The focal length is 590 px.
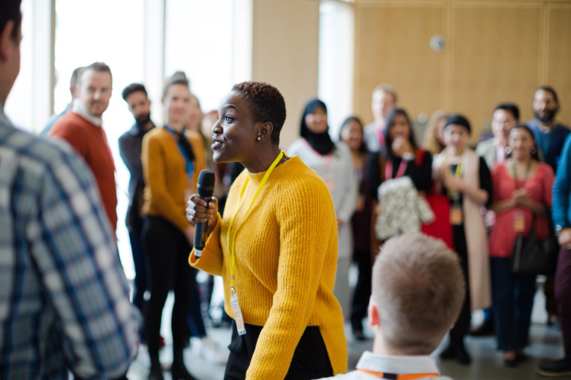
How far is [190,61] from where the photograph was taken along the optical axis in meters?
6.88

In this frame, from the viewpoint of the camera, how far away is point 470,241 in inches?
179

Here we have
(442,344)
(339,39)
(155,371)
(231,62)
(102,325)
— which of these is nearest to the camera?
(102,325)

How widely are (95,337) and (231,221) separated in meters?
1.02

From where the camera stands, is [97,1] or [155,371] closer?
[155,371]

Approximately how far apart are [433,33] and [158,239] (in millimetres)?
6774

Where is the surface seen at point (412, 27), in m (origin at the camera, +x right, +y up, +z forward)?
(1.94, 2.49, 9.01)

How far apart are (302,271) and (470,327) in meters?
3.94

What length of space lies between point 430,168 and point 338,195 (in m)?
0.73

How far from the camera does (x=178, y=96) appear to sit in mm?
3838

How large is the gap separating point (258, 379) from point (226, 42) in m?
6.39

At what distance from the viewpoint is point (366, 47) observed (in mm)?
9008

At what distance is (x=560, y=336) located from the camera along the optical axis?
16.8 ft

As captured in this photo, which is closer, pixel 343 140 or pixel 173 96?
pixel 173 96

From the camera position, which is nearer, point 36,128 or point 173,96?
point 173,96

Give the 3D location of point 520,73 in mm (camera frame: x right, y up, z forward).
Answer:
(3554, 1758, 8922)

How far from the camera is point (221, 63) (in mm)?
7379

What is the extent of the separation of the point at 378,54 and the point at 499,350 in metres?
5.58

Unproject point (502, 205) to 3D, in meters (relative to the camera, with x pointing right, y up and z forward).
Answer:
(1.66, -0.12, 4.52)

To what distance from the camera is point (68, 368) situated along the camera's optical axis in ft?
3.74

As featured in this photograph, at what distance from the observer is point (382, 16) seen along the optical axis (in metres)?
8.96

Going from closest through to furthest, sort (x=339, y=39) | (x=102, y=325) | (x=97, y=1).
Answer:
(x=102, y=325) → (x=97, y=1) → (x=339, y=39)

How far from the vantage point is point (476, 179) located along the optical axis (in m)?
4.51
